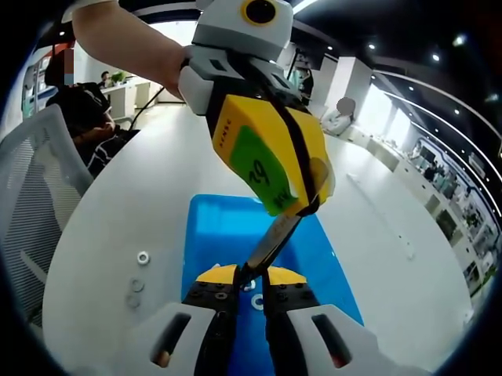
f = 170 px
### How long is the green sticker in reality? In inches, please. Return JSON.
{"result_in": 1.1}

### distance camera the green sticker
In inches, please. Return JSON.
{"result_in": 2.2}

